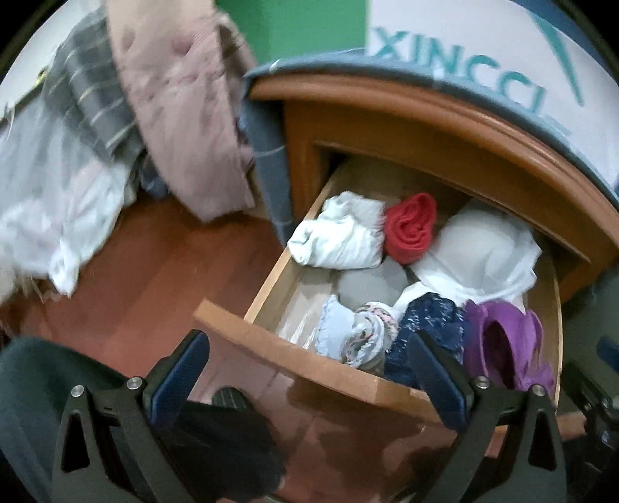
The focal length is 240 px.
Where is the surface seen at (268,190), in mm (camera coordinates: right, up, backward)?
(-49, 88, -281)

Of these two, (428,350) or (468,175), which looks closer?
(428,350)

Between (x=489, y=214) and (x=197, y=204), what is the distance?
65.8 centimetres

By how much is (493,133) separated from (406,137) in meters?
0.081

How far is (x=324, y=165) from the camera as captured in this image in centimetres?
26.1

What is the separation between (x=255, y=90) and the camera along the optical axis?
159 millimetres

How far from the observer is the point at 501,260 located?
19.1 cm

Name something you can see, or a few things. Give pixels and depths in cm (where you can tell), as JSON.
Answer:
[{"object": "red-brown floor", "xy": [154, 271], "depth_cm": 62.1}, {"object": "purple bra", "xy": [503, 341]}, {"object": "red roll", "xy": [412, 224], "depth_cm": 19.4}, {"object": "white bra", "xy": [476, 252], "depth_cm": 20.8}, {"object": "wooden drawer", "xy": [247, 329]}]

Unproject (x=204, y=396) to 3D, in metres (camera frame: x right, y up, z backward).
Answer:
(-0.226, -0.293, -0.426)

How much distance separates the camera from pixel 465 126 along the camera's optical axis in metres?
0.112

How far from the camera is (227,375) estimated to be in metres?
0.458

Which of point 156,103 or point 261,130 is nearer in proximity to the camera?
point 261,130

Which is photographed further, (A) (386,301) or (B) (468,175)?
(A) (386,301)

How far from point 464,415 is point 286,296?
200 millimetres

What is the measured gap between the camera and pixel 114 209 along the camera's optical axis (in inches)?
26.17

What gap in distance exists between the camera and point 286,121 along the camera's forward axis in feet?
0.678

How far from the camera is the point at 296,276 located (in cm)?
24.7

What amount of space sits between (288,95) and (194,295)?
552 millimetres
